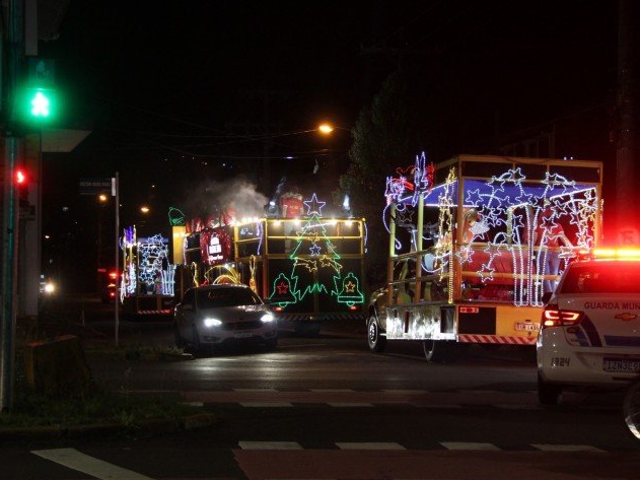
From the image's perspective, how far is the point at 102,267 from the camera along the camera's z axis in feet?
258

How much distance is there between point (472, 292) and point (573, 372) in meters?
6.10

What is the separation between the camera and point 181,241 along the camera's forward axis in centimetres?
3510

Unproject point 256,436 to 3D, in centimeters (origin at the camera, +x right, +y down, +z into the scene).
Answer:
(-64, 198, 965)

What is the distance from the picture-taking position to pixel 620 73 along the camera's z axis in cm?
1733

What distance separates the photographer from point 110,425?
948 cm

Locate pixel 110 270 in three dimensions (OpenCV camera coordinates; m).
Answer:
(-13.11, 1.90, 59.76)

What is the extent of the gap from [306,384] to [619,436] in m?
5.61

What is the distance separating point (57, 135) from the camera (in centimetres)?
2562

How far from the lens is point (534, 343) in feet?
55.3

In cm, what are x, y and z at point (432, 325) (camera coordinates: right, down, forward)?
(207, 157, 1776)

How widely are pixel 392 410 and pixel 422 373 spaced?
4803 mm

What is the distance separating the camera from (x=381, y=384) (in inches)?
577

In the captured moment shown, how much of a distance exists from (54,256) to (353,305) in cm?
5638

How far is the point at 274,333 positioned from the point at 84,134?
8.36m

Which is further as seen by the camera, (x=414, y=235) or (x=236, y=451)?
(x=414, y=235)

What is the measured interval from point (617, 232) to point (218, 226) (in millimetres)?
14711

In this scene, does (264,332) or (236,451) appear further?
(264,332)

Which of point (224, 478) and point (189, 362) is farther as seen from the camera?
point (189, 362)

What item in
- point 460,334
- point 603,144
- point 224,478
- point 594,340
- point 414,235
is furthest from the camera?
point 603,144

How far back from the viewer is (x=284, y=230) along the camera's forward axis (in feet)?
85.9

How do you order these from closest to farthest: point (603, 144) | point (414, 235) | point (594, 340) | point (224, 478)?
point (224, 478) → point (594, 340) → point (414, 235) → point (603, 144)

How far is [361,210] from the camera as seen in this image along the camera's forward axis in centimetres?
3229
